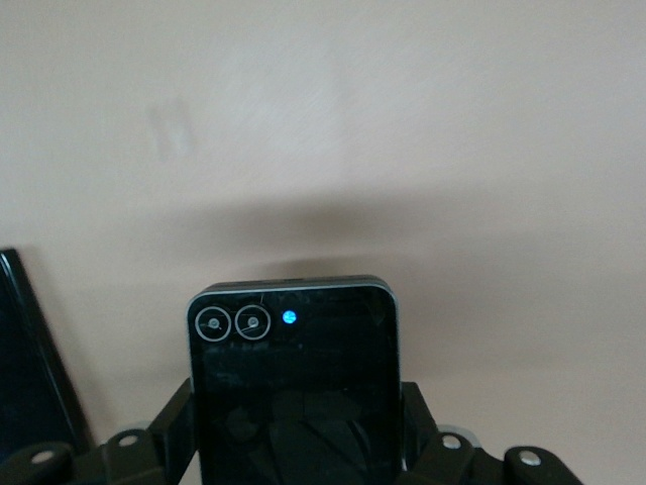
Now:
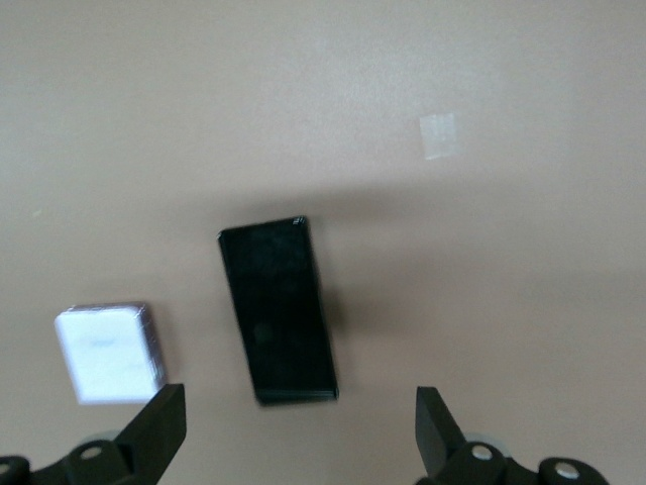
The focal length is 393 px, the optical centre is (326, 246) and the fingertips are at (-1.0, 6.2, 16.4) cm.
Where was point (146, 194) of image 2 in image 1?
out of view
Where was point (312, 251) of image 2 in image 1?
[35, 296]
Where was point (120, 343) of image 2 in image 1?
out of view
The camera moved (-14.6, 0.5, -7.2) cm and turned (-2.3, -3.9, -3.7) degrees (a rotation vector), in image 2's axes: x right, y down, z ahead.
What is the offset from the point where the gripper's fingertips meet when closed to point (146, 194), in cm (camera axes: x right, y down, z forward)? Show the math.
In image 1: out of view, so can't triangulate
Depth ≈ 30.7 cm
Right of the camera = (x - centre x) × depth / focal length = (146 - 326) × 30.7 / 393 = -14.1 cm
Down from the camera = (y - centre y) × depth / focal length = (194 - 246) × 30.7 / 393 = -4.1 cm
Offset = (right, down, depth) - fingertips = (-14.1, -4.1, 30.7) - (-1.0, 6.2, 16.4) = (-13.1, -10.3, 14.3) cm
Would closing now pinch that exact spot? no
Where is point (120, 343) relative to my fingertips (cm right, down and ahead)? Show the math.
In image 1: out of view, so can't triangulate
Depth ≈ 32.9 cm
Right of the camera ≈ -17.4 cm
Down from the camera ≈ 8.1 cm
Offset = (right, down, depth) - fingertips = (-17.4, 8.1, 32.9) - (-1.0, 6.2, 16.4) = (-16.4, 1.9, 16.5) cm
Would closing now pinch that exact spot? no
